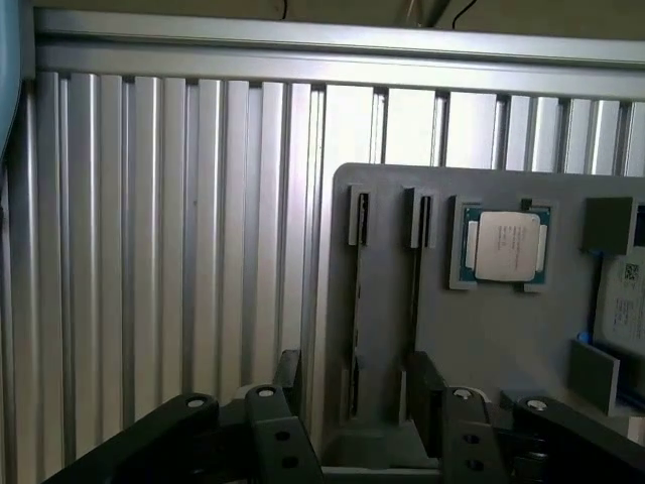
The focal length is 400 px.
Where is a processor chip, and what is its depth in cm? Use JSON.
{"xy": [507, 234], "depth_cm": 23.8}
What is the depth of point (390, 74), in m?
0.251
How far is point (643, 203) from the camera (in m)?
0.214
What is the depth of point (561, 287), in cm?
25.5
